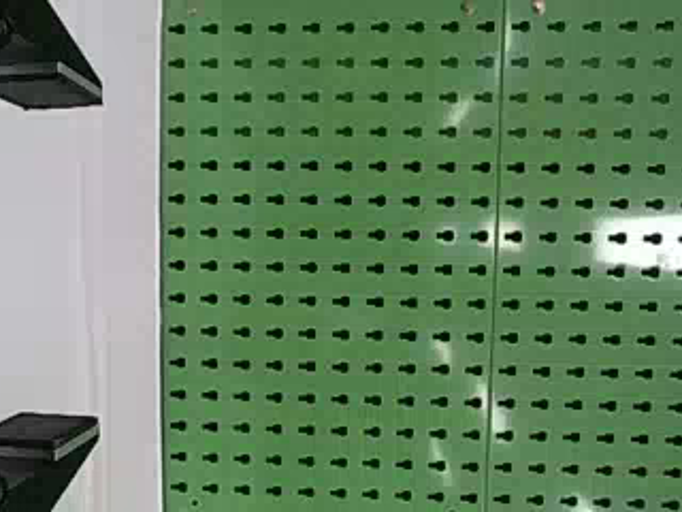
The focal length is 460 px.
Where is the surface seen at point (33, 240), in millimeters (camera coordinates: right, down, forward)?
(-350, -18, 500)

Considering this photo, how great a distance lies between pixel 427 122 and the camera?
671 millimetres

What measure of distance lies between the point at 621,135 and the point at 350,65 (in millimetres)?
402

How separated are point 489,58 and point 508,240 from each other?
0.260 m

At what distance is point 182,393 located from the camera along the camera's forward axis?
2.278ft

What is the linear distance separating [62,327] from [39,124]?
233 mm

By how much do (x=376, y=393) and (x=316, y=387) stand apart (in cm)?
9.0

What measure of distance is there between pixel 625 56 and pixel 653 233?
253mm

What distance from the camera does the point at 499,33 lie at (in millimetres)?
665

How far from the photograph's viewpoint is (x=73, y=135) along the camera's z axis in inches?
20.14

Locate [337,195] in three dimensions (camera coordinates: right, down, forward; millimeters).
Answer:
(-6, -88, 674)

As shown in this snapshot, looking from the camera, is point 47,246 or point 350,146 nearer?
point 47,246

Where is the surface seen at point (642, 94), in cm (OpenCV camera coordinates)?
(42.5, -22.7, 67.1)

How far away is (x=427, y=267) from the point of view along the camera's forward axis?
2.234ft

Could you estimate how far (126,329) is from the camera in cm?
64.9

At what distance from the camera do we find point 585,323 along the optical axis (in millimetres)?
687

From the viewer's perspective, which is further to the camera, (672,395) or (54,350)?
(672,395)

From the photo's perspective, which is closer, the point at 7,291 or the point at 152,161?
the point at 7,291

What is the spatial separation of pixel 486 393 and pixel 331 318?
0.256 meters

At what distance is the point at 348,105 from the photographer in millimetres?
668

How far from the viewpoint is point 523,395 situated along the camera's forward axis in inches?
27.28
